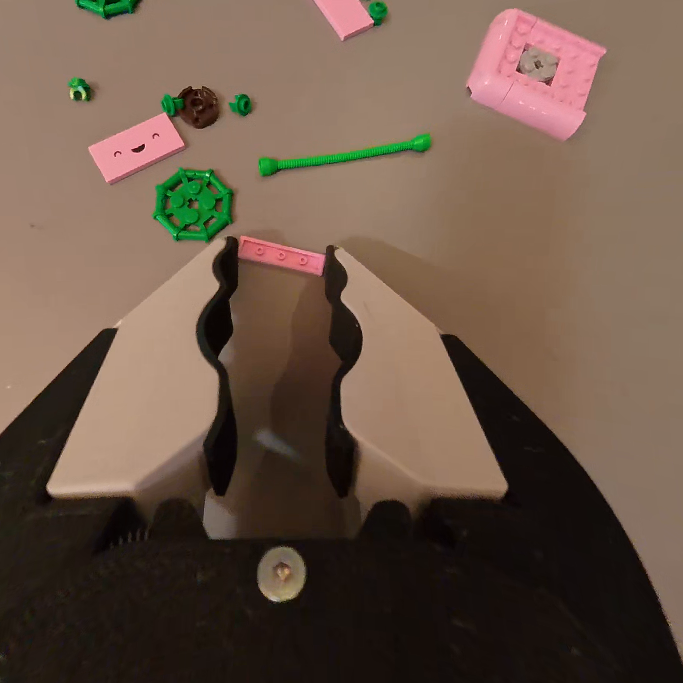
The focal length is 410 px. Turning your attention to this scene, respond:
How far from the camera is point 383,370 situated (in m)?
0.088

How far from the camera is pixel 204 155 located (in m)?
0.147

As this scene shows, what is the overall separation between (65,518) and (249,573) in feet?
0.094

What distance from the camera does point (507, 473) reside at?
0.239 feet

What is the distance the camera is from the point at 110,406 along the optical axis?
2.88 inches

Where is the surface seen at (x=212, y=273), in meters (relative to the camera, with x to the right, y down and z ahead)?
(-0.037, -0.020, 0.110)

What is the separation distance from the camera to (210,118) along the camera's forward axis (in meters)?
0.146

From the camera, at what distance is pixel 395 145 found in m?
0.160

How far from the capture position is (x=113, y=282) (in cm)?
13.6

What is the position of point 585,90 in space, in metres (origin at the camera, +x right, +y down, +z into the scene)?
(0.100, -0.107, 0.176)

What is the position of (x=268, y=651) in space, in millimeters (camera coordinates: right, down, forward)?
(-9, 32, 48)

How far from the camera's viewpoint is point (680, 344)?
0.595 feet

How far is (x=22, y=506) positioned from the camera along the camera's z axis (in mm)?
58

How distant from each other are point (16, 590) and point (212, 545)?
0.97 inches
